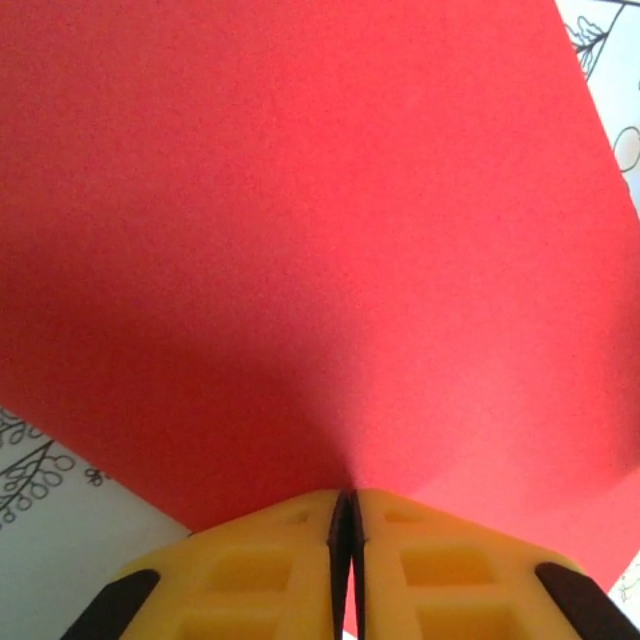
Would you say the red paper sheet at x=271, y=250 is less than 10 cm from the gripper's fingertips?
yes
